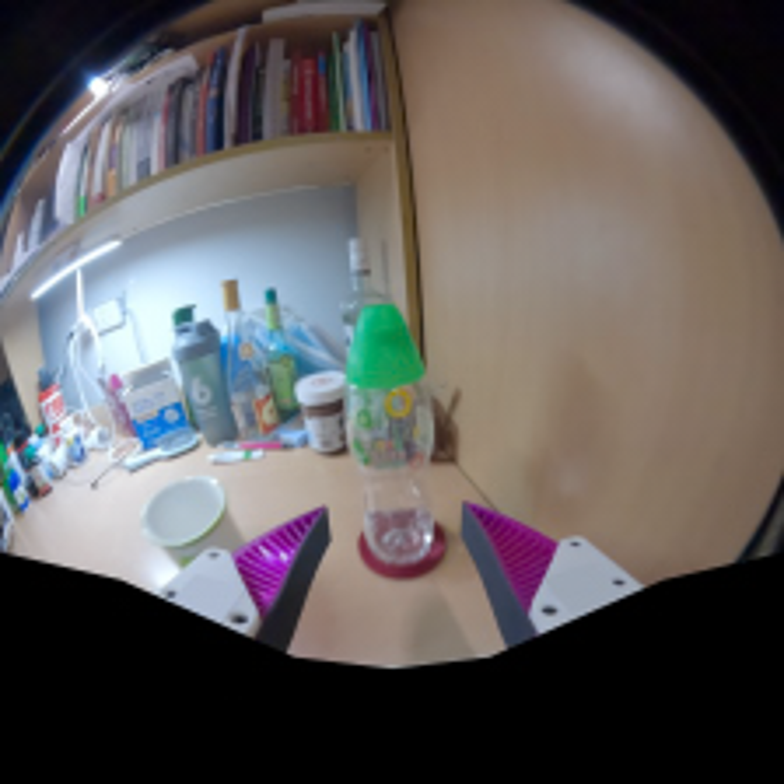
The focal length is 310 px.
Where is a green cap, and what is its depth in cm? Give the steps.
Location: (383, 355)
Edge pixels: (385, 306), (385, 386)
Span in pixels = 386 - 306 = 80 px
Actual span ≈ 5.1 cm
Depth = focal length · actual span / span in pixels = 310 · 5.1 / 80 = 19.8 cm
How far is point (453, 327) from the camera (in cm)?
35.0
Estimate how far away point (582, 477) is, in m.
0.195
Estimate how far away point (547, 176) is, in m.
0.157
